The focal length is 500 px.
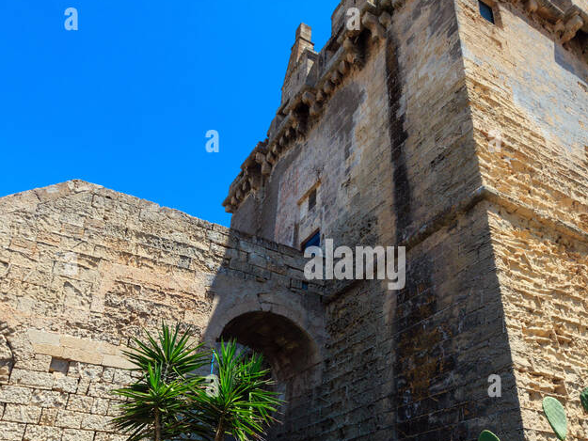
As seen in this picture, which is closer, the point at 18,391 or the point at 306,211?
the point at 18,391

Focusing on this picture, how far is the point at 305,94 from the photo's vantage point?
462 inches

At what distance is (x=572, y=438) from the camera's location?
469 centimetres

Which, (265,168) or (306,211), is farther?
(265,168)

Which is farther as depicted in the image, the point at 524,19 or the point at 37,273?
the point at 524,19

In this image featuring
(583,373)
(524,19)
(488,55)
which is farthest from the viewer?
(524,19)

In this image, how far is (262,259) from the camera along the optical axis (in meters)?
8.50

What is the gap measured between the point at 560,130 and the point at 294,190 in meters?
5.64

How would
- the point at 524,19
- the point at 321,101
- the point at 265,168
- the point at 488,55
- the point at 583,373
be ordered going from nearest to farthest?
1. the point at 583,373
2. the point at 488,55
3. the point at 524,19
4. the point at 321,101
5. the point at 265,168

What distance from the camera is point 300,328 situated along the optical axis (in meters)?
8.12

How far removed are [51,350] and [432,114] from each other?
619 cm

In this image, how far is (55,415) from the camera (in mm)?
6052

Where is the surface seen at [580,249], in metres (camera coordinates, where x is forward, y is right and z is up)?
(6.69, 4.09, -0.40)

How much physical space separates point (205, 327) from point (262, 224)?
5819 millimetres

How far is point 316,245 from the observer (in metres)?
9.75

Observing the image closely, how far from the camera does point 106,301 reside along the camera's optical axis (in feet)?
23.5

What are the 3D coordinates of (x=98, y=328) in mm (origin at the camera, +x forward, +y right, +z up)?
(6903, -2590, -1491)

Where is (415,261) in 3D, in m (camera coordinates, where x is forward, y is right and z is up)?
(6.81, 1.71, -0.59)

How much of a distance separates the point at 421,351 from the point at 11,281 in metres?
5.29

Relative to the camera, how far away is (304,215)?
35.4 ft

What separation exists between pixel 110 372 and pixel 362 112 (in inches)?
249

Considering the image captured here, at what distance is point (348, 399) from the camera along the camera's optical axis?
6.91 m

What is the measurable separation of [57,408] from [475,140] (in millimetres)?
6264
